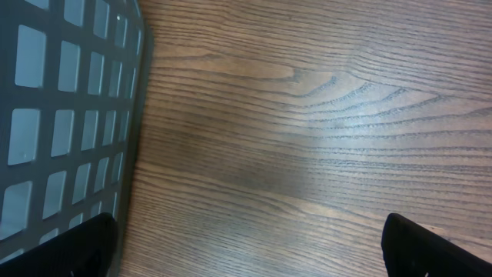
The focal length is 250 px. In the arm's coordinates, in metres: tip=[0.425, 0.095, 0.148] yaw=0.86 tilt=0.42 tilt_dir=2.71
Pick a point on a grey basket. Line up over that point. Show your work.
Grey basket: pixel (75, 45)
Spot straight below the gripper: (264, 165)
Gap right in the image ~ -0.101 m
Gap up in the image ~ 0.084 m
Image right, in the arm's axes = (cos(yaw), sin(yaw)) = (cos(0.86), sin(0.86)) = (0.652, 0.758)
Image up, in the arm's axes = (-sin(yaw), cos(yaw)) = (-0.758, 0.652)
Move = gap right * image right + gap up * image up = -0.101 * (0.652, 0.758) + 0.084 * (-0.758, 0.652) = (-0.130, -0.022) m
Goal = tip + move = (0.425, 0.095) + (-0.130, -0.022) = (0.295, 0.073) m
Length of the move = sqrt((-0.130)**2 + (-0.022)**2) = 0.132 m
Lined up before moving (within 0.02 m)? 0.132 >= 0.02, so no
